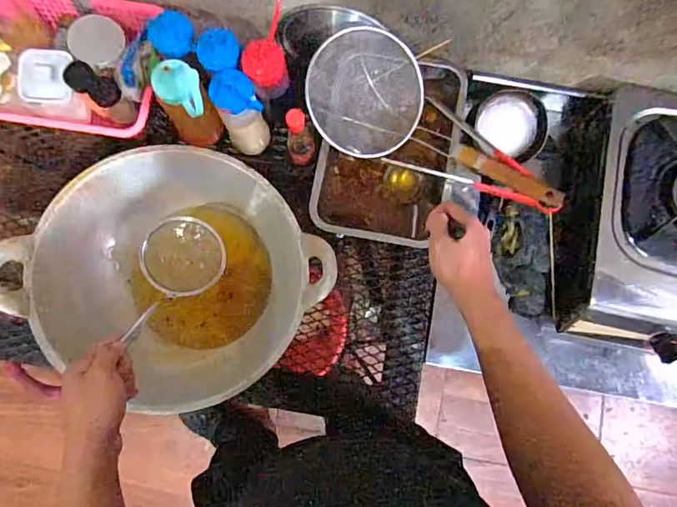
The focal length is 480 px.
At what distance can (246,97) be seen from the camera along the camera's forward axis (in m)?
0.66

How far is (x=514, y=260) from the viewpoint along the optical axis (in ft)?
2.50

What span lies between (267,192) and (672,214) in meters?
0.59

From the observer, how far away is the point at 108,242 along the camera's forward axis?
2.370 feet

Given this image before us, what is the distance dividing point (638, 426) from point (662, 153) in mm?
1080

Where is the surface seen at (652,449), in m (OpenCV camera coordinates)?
(0.932, 0.583, 1.416)

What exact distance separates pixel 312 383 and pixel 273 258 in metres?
0.21

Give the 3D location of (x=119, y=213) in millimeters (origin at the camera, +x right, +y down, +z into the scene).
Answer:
(-330, -61, 720)

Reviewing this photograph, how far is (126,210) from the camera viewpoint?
72.3 cm

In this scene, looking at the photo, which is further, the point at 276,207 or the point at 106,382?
the point at 276,207

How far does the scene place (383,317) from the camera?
30.66 inches

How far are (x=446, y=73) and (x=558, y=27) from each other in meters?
0.18

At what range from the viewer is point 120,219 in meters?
0.72

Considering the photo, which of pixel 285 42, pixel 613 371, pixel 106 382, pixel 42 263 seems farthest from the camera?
pixel 285 42

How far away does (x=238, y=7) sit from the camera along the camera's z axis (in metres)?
0.79

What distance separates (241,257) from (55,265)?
263 millimetres

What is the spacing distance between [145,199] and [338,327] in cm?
36.1

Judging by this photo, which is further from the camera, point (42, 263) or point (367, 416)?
point (367, 416)

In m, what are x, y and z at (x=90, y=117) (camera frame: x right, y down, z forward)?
(-0.411, -0.224, 0.790)

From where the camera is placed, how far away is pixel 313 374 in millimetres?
757

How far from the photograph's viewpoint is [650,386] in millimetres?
741

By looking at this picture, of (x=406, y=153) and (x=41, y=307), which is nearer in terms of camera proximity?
(x=41, y=307)

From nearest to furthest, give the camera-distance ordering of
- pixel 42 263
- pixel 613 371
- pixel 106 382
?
pixel 106 382 → pixel 42 263 → pixel 613 371
